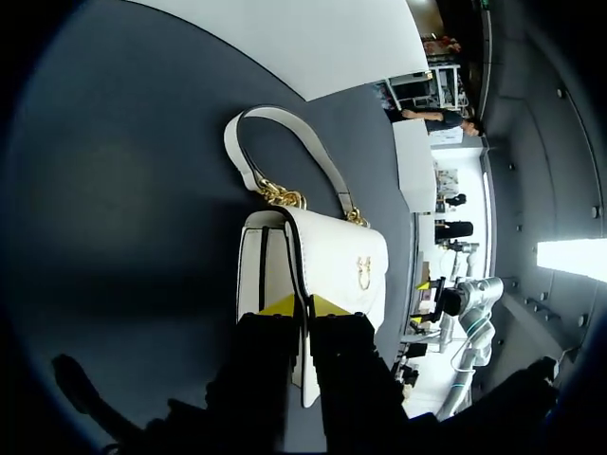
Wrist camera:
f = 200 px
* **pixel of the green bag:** not in frame
* **the spot at pixel [371, 124] depth (from camera) (m):** 0.444
* **the spot at pixel [221, 202] depth (m):** 0.131
